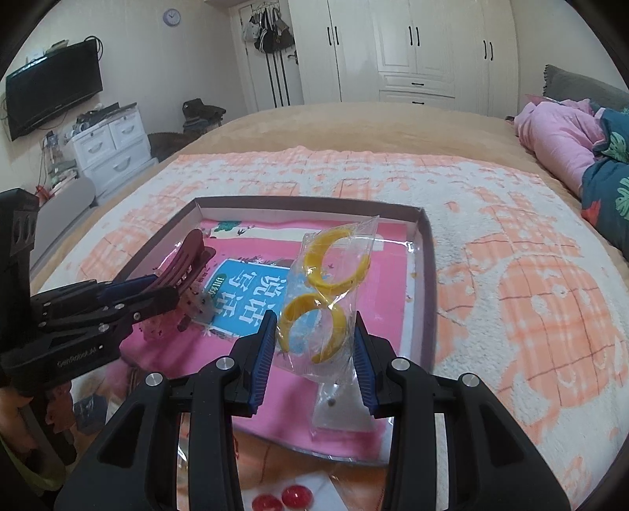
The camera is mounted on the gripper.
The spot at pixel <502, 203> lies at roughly 10.9 inches from the camera.
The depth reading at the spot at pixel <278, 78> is 96.5 inches.
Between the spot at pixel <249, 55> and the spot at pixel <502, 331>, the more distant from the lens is the spot at pixel <249, 55>.
